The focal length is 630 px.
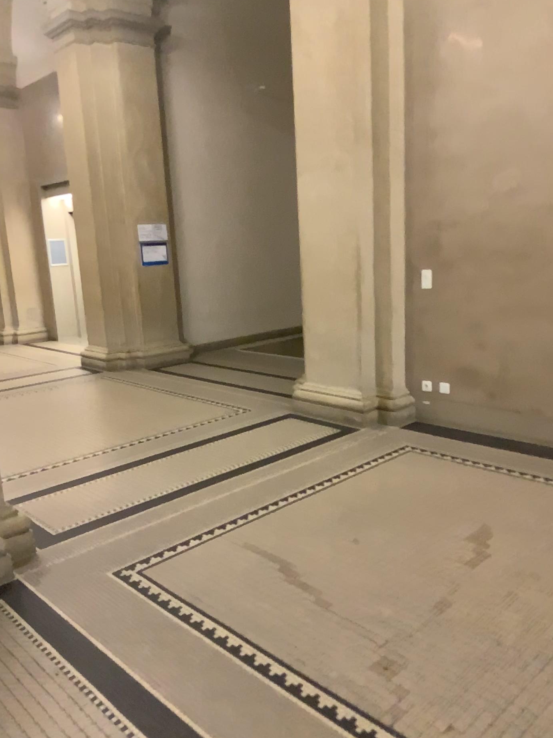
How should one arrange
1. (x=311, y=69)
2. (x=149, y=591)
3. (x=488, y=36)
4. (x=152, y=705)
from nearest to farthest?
(x=152, y=705), (x=149, y=591), (x=488, y=36), (x=311, y=69)

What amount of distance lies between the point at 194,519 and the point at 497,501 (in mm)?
1697

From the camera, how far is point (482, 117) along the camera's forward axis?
439 cm

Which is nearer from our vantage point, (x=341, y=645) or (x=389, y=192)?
(x=341, y=645)

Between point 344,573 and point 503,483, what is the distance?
4.73 feet

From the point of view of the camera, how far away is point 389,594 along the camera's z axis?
2679mm

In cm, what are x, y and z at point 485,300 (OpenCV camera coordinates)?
(154, -50, 464)

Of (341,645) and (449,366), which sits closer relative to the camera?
(341,645)

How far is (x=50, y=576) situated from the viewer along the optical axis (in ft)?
9.76

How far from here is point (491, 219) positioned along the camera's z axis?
14.7 feet

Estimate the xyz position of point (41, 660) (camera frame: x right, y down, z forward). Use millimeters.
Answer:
(-874, 1084, 2358)

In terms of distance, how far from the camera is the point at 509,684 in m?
2.12

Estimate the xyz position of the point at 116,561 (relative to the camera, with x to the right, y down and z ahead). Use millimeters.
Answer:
(-778, 936, 3079)

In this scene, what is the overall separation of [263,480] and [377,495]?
0.75m

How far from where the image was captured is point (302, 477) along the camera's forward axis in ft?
13.3

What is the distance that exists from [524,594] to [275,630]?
3.48ft

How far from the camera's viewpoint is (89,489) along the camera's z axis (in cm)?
400

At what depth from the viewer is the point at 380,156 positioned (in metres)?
4.84

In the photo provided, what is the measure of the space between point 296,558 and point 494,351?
2.46m

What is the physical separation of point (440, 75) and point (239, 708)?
14.1 ft

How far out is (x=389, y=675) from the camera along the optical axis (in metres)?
2.19

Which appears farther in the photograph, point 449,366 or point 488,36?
point 449,366

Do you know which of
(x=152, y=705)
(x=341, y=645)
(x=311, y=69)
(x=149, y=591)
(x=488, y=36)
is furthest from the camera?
(x=311, y=69)
